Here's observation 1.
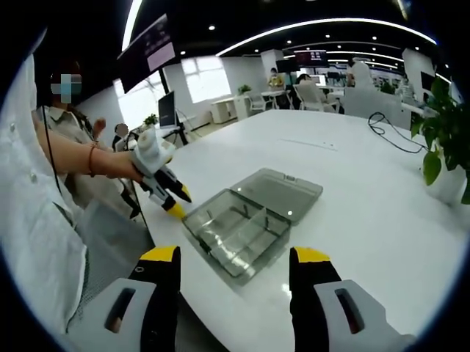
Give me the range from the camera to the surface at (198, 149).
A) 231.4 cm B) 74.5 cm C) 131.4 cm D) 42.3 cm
B)

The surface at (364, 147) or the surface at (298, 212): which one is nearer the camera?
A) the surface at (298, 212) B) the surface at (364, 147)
A)

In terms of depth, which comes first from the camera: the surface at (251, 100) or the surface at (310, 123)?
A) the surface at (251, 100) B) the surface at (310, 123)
B)

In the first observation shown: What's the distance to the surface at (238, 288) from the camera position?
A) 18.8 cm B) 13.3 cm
A)

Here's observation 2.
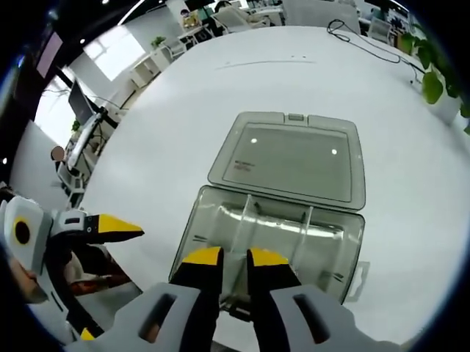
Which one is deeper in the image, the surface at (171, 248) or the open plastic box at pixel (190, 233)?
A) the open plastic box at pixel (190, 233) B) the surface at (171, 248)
B)

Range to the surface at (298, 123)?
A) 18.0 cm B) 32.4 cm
A)

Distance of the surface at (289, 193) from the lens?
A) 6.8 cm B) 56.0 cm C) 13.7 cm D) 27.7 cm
C)

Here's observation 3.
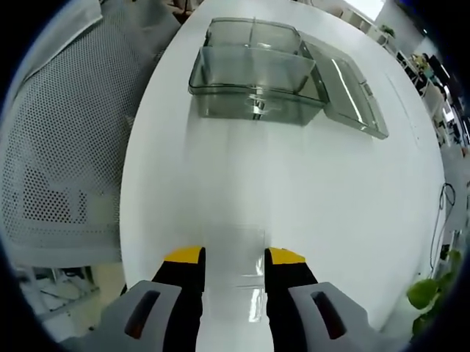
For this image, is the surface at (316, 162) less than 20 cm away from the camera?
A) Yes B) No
A)

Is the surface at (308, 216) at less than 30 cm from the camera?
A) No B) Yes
B)

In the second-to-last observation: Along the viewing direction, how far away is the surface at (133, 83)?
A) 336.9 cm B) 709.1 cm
A)

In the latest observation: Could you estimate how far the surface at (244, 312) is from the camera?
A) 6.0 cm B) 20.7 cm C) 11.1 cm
C)

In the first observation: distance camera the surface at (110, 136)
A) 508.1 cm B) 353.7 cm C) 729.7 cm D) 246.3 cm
B)

